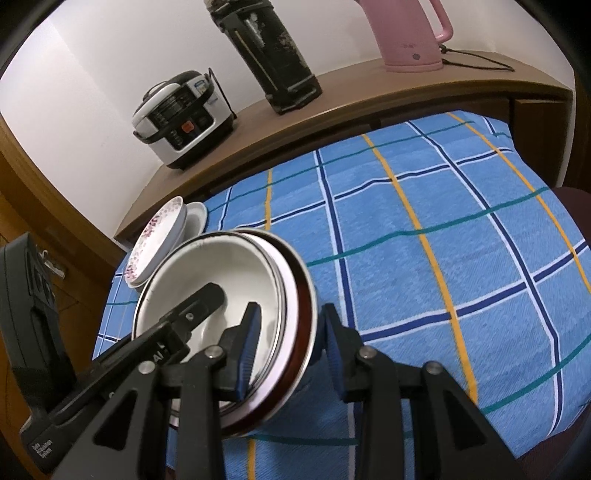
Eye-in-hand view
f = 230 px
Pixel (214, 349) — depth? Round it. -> Close to 8 centimeters.
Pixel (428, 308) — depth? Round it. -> Close to 14 centimeters.
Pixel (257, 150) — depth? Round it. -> Close to 36 centimeters.
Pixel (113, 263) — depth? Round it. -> Close to 51 centimeters.
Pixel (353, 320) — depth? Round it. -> Close to 16 centimeters.
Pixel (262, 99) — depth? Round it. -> Close to 61 centimeters.
